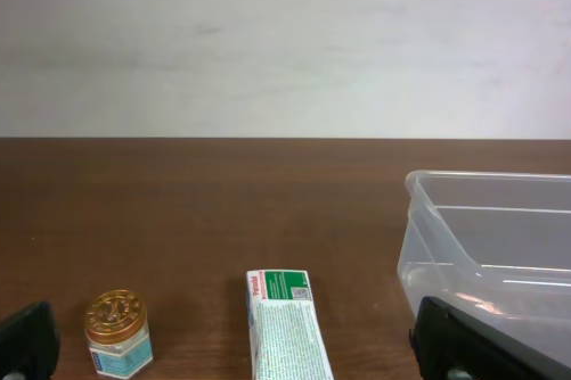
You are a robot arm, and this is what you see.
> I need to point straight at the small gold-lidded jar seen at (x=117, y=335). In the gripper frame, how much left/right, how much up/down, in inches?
3.0 inches to the left, 4.6 inches down
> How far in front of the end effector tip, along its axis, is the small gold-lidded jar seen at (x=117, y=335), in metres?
0.100 metres
